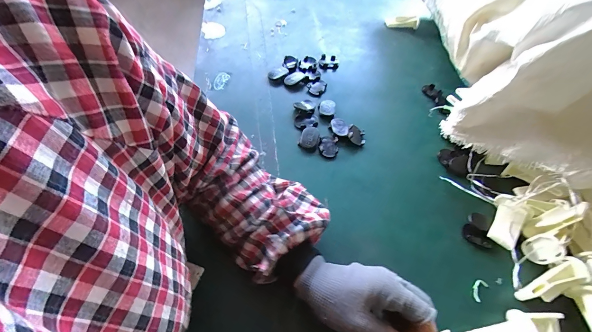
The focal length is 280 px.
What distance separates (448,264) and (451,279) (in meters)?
0.018

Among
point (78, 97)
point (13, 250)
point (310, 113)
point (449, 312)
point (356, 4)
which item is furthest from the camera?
point (356, 4)

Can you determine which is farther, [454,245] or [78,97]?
[454,245]

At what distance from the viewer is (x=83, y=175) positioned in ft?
0.508

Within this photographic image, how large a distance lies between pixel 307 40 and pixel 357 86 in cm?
18.0

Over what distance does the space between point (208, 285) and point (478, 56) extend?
0.498m

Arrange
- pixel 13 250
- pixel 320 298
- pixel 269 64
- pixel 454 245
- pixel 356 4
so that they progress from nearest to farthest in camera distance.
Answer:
pixel 13 250 < pixel 320 298 < pixel 454 245 < pixel 269 64 < pixel 356 4

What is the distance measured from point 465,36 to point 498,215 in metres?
0.310

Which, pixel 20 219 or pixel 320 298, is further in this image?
pixel 320 298

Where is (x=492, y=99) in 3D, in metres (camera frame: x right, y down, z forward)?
(0.248, -0.084, 0.354)

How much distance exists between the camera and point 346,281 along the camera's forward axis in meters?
0.278

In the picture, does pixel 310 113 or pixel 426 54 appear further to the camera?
pixel 426 54

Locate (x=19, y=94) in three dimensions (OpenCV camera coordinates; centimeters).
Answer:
(-12.4, -3.2, 12.6)

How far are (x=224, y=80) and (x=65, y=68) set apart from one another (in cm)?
41.0

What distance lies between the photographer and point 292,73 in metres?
0.567

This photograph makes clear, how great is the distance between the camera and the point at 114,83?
0.571 feet

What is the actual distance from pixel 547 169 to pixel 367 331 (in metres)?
0.334

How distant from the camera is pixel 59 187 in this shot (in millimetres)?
139

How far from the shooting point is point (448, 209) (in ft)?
1.378

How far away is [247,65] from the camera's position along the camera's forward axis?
0.572 metres

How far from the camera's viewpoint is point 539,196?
42.9 cm

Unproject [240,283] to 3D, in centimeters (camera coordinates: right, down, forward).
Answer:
(-6.7, 14.1, 33.6)

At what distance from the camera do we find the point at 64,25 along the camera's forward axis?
153 millimetres
